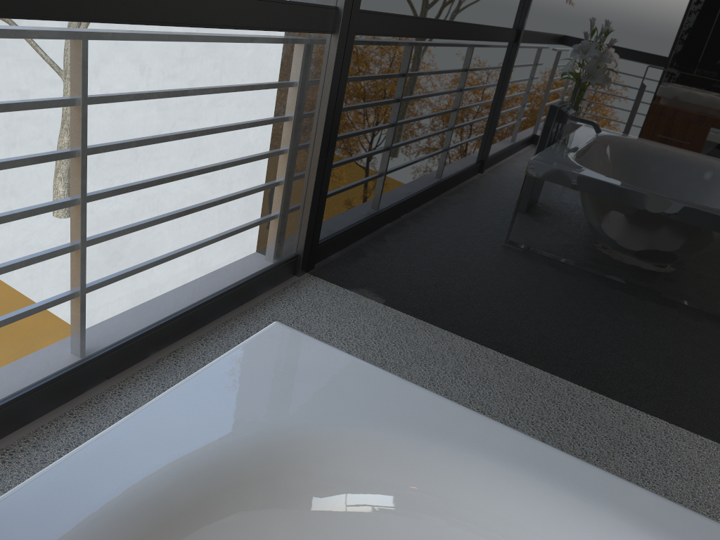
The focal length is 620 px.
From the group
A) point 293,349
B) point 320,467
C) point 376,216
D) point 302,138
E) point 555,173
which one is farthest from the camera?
point 302,138

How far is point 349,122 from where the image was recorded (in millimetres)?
2410

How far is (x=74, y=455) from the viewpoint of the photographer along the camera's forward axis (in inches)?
34.7

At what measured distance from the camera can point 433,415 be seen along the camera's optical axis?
1123 mm

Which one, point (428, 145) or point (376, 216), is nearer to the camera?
point (428, 145)

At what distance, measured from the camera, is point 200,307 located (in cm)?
212

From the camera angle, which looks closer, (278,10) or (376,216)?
(278,10)

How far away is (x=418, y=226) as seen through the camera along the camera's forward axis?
2401mm

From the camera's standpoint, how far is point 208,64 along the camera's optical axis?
134 inches

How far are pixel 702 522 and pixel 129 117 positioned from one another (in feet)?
9.48

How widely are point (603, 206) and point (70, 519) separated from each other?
71.4 inches

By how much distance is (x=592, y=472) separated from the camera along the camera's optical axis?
3.48ft

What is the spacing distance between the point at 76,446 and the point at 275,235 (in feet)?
14.5

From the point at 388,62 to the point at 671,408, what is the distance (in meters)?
1.57

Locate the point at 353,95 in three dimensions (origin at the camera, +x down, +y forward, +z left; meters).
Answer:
(-0.64, 2.37, 0.03)

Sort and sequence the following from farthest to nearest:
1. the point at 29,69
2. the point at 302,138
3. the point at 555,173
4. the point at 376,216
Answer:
the point at 302,138 > the point at 29,69 > the point at 376,216 > the point at 555,173

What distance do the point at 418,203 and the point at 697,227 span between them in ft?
3.10

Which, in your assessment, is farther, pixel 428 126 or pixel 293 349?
pixel 428 126

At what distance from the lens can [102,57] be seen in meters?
2.88

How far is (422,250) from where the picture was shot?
242 centimetres

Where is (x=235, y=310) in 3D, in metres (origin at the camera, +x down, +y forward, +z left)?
(0.17, 2.31, 0.46)

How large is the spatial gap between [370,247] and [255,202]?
1492mm

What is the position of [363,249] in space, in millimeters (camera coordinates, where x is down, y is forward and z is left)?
(-59, 2544, -16)
